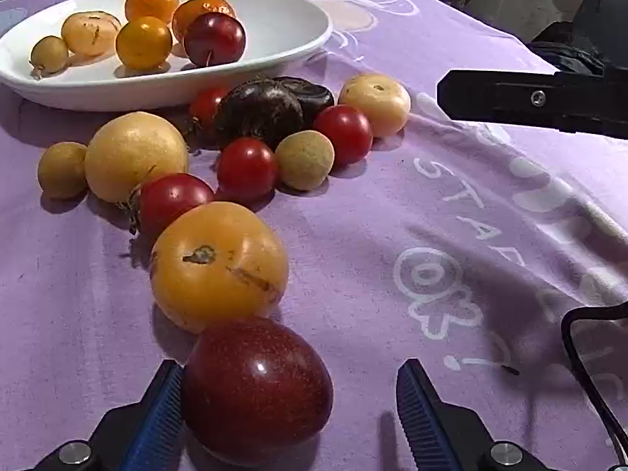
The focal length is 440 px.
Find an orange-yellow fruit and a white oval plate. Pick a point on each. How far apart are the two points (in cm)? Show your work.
Orange-yellow fruit: at (218, 265), depth ≈ 12.3 cm
White oval plate: at (284, 19), depth ≈ 32.4 cm
Difference across the image ≈ 19.9 cm
Depth difference = 32.4 − 12.3 = 20.1 cm
Straight-line distance = √(difference across the image² + depth difference²) = √(19.9² + 20.1²) = 28.3 cm
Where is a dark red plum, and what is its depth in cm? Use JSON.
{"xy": [256, 389], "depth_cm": 9.3}
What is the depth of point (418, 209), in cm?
20.4
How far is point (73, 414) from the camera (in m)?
0.120
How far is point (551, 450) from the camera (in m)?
0.122
